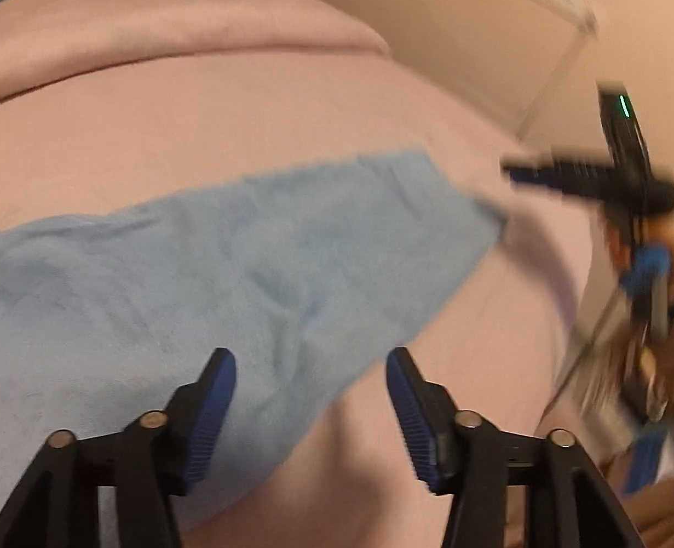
<question>What's the distance from my viewpoint to the spot at (275, 398)?</question>
<answer>16.5 cm</answer>
<question>I'd like the distance from the camera to the spot at (315, 387).</question>
<answer>17.5 cm</answer>
<question>In this picture, how far from the camera is the spot at (214, 295)?</question>
<answer>19.0 cm</answer>
<question>I want the one farther from the camera, the spot at (133, 220) or the spot at (230, 514).</question>
<answer>the spot at (133, 220)</answer>
<question>The spot at (484, 222) and the spot at (344, 329): which of them is farther from the lens?</question>
<answer>the spot at (484, 222)</answer>
<question>Estimate the true distance between the spot at (133, 220) and the spot at (315, 387).</question>
<answer>16.3 cm</answer>
<question>Could you work out the distance between the spot at (275, 398) and the spot at (214, 295)?</question>
<answer>7.0 cm</answer>
